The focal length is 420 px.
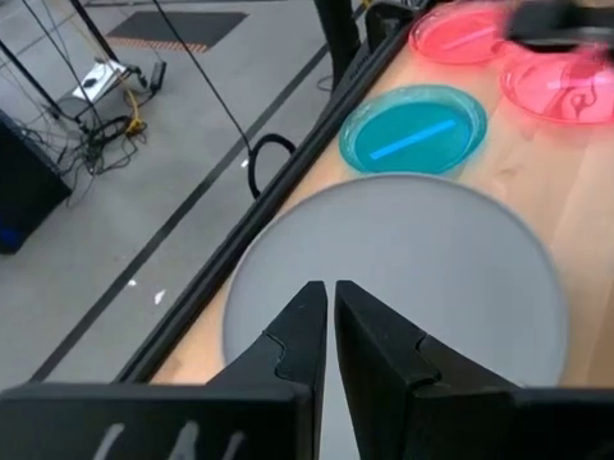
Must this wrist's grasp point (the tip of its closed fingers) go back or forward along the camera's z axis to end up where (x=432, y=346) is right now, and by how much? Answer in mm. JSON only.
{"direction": "back", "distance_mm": 40}

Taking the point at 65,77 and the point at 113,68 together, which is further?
the point at 65,77

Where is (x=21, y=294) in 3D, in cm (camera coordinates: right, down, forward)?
(-131.8, 29.8, 184.0)

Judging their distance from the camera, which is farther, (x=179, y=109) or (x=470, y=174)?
(x=179, y=109)

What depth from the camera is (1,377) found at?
1.573 metres

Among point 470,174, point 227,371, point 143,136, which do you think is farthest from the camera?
point 143,136

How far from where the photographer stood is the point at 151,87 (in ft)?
8.696

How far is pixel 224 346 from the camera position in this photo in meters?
0.355

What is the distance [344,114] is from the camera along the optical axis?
518mm

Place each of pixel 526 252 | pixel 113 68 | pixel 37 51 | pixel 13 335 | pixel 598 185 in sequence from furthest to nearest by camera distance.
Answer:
1. pixel 37 51
2. pixel 113 68
3. pixel 13 335
4. pixel 598 185
5. pixel 526 252

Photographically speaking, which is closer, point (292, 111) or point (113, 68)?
point (292, 111)

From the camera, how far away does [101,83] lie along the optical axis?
253.8 cm

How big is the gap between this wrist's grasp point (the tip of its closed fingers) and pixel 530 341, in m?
0.234

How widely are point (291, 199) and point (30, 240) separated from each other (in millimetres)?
2138

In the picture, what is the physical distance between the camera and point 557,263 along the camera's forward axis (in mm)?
330

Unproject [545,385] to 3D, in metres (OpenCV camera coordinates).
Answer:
(0.150, 0.098, 0.264)

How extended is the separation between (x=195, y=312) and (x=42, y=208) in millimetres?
2150

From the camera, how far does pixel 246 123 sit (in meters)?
2.141

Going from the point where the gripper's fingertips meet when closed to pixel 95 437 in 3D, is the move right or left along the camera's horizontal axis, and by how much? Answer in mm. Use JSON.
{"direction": "left", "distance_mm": 24}

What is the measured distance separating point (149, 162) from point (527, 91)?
2053 millimetres

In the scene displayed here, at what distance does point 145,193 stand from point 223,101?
2.304 ft

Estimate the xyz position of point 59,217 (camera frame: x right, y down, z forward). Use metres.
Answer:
(-1.302, -0.064, 2.117)

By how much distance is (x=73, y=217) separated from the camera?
2.084 metres

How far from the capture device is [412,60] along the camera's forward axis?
0.553 meters

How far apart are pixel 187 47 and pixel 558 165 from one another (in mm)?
2825

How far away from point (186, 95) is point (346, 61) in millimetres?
1156

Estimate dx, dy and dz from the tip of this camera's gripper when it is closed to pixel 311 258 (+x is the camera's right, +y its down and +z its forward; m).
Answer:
(-0.002, 0.007, 0.279)
